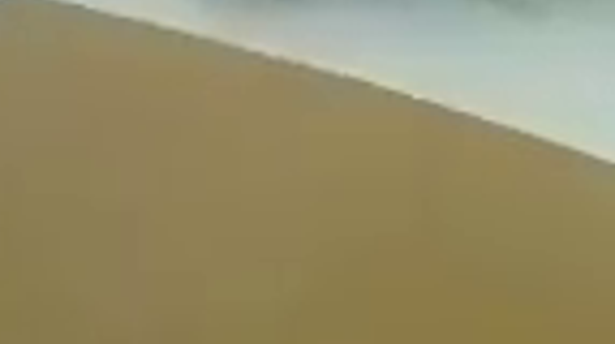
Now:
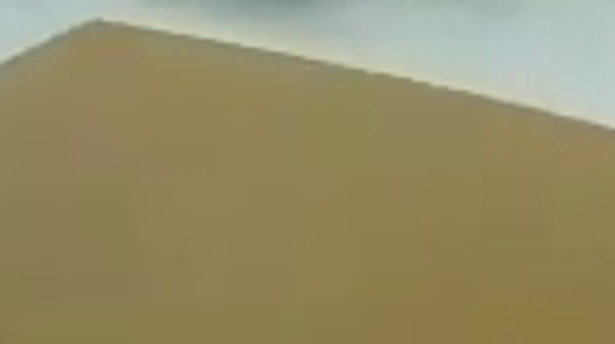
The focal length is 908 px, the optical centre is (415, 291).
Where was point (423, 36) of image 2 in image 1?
[371, 54]
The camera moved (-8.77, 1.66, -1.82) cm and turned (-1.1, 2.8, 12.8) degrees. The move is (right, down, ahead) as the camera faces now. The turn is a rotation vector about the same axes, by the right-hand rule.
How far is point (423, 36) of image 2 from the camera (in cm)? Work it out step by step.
Same point in image 1: (371, 54)
Lens distortion: too large to triangulate
Estimated depth ≈ 53.8 cm
